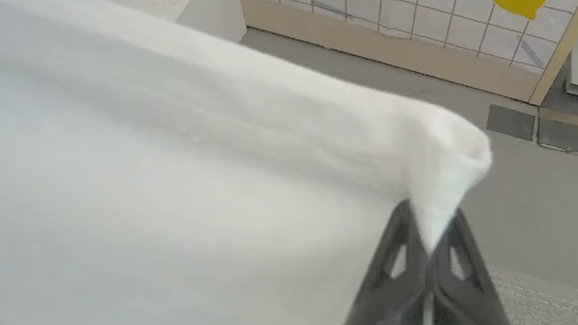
So how far away from us is the point at column 393, row 56 in this picture?
Options: 328 cm | 699 cm | 154 cm | 72 cm
72 cm
Compute the depth of the point at column 293, row 30 in camera coordinates.
Options: 194 cm | 77 cm | 122 cm | 308 cm
77 cm
Depth reading at the point at column 473, row 82?
Options: 189 cm | 115 cm | 70 cm
70 cm
Which is closer to the camera if you compare the point at column 221, row 20 and the point at column 445, row 8?
Options: the point at column 221, row 20 | the point at column 445, row 8
the point at column 445, row 8
